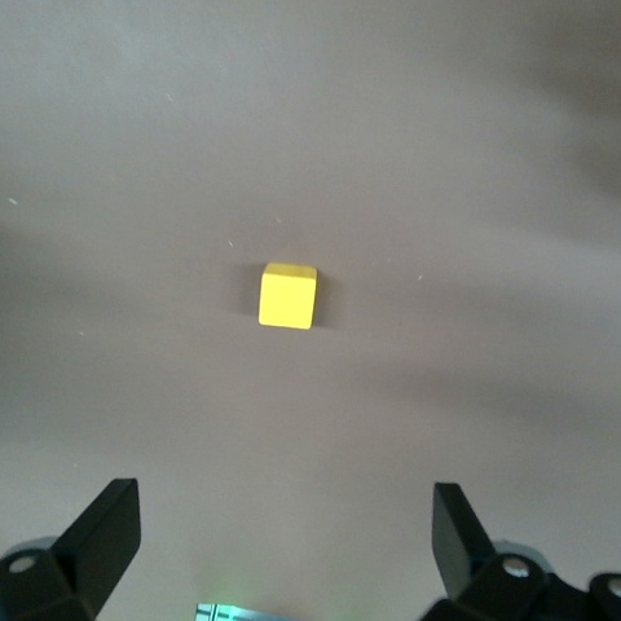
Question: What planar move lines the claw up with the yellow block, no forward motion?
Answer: Approximately 2.0 centimeters to the left and 5.0 centimeters up.

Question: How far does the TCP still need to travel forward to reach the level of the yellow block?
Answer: Approx. 30.6 centimeters.

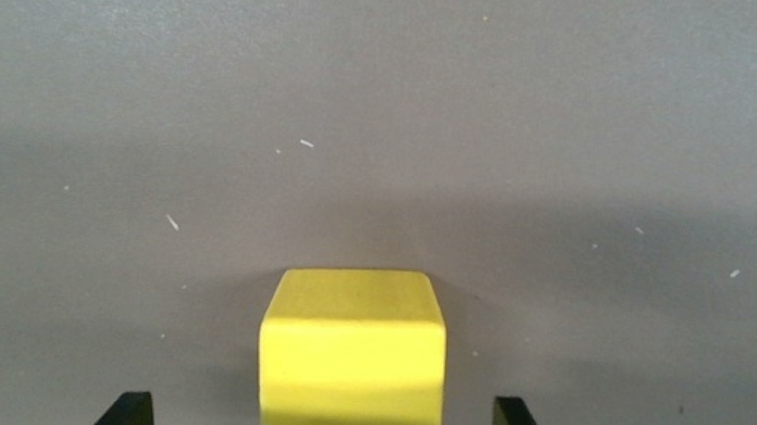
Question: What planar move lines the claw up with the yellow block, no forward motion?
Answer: Approximately 0.7 centimeters to the right and 2.3 centimeters up.

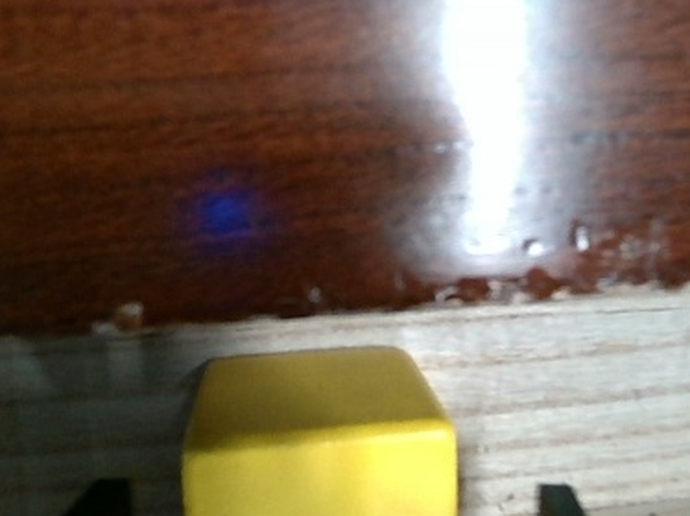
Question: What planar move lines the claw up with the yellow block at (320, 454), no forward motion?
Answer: Approximately 0.1 centimeters to the left and 2.9 centimeters up.

